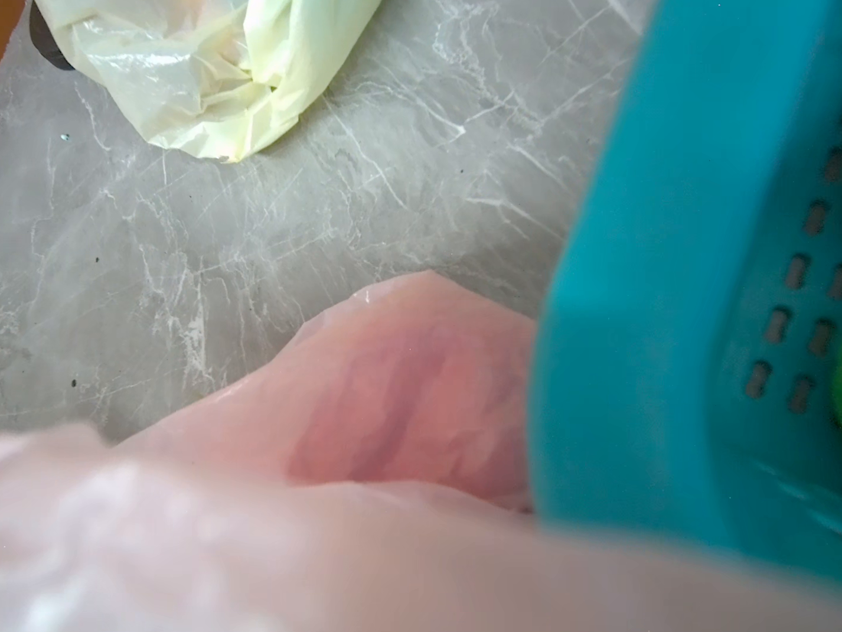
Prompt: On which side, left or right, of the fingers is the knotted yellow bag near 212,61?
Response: The answer is left.

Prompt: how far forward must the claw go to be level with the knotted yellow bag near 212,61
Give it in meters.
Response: Roughly 0.137 meters ahead of the tips.

